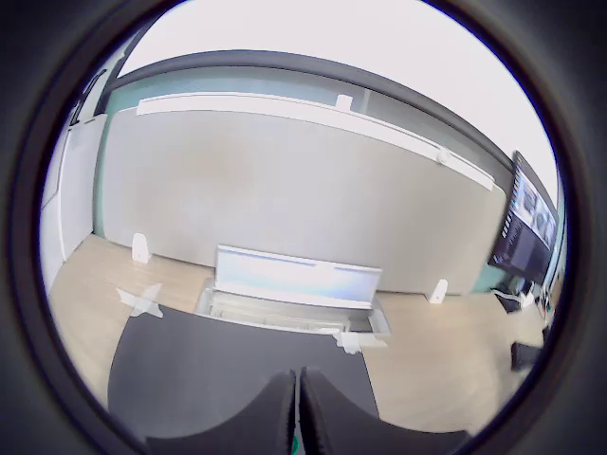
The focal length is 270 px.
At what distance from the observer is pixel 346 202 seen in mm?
452

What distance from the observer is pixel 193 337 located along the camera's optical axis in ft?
1.108

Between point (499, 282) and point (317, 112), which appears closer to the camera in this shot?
point (317, 112)

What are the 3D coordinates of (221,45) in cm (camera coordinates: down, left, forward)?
(-33.9, 15.1, 30.6)

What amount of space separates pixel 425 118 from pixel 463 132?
0.102 metres

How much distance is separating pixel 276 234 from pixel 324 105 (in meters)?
0.238

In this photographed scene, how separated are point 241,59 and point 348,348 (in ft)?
1.676

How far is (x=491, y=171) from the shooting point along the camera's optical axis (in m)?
0.439

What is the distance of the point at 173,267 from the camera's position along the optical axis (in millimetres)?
482

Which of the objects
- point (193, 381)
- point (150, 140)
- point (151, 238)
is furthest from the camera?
point (151, 238)

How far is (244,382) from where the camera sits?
0.290 m

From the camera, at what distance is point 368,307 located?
52.0 centimetres

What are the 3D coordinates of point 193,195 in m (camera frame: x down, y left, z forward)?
(-0.069, 0.196, 0.430)

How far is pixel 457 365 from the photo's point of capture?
0.352 metres

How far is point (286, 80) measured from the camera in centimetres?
36.3

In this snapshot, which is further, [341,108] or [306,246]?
[306,246]

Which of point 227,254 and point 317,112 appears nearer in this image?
point 317,112

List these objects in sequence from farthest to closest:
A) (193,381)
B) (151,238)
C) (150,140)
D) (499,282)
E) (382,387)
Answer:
(499,282)
(151,238)
(150,140)
(382,387)
(193,381)

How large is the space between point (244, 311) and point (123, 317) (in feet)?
0.805

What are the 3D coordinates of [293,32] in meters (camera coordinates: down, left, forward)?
(-0.352, 0.022, 0.309)

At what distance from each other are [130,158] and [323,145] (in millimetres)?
379

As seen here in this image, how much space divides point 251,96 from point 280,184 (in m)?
0.162

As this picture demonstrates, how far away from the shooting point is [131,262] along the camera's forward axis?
447 mm
